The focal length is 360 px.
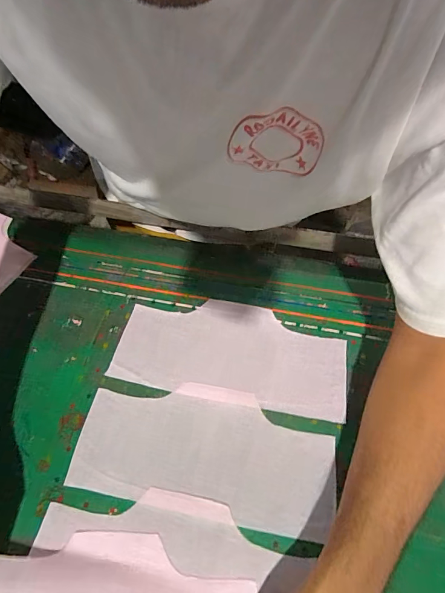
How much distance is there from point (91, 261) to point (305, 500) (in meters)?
0.431

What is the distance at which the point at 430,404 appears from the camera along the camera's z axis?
30.9 cm

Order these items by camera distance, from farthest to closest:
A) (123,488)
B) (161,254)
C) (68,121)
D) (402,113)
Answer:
(161,254) → (123,488) → (68,121) → (402,113)

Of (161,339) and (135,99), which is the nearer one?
(135,99)

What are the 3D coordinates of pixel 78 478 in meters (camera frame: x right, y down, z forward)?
(-0.158, 0.200, 0.398)

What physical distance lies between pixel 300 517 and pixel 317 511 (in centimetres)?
2.0

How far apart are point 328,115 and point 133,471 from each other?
39.5 centimetres

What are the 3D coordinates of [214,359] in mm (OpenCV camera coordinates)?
(-10, 83, 474)

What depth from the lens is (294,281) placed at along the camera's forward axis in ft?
1.778

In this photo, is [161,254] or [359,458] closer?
[359,458]

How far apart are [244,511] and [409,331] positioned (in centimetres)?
25.3

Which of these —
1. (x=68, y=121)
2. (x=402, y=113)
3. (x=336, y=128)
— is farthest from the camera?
(x=68, y=121)

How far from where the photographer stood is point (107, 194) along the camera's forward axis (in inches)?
25.33

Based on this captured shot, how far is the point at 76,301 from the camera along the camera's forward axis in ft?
1.705

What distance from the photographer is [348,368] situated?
0.469 meters

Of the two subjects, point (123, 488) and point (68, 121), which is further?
point (123, 488)

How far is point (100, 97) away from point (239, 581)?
0.457 metres

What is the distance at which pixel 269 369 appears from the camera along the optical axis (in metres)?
0.465

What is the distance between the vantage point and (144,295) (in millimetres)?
527

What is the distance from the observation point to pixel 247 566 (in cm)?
36.3

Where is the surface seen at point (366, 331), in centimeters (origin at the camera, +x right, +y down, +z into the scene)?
(19.6, 4.7, 49.4)

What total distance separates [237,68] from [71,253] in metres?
0.415

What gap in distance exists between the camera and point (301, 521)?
38.2cm
